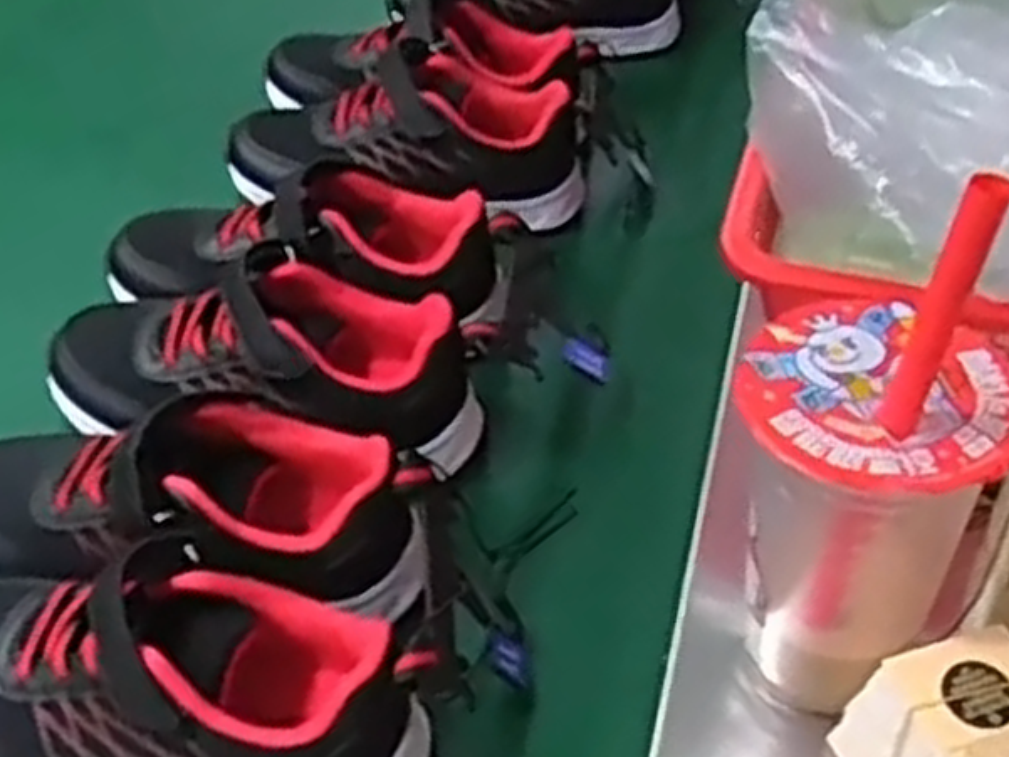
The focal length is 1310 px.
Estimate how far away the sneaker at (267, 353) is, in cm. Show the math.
Edge pixels: (47, 356), (485, 414)
Real span parallel to the image plane ≈ 19.8 cm
Span in pixels = √((485 - 47)² + (414 - 356)²) = 442 px
Depth = focal length · real span / span in pixels = 1310 · 19.8 / 442 = 58.7 cm
